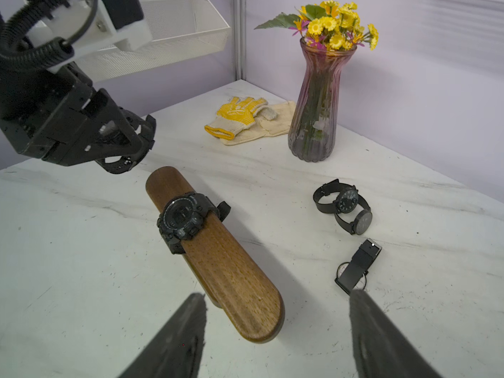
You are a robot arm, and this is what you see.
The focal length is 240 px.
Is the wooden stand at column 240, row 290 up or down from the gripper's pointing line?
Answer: Down.
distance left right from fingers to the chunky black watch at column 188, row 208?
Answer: 4.1 inches left.
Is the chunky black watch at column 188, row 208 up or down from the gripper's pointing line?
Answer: Down.
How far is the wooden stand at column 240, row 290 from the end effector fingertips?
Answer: 6.1 inches.
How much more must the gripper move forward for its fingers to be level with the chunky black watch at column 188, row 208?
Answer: 6.6 inches.
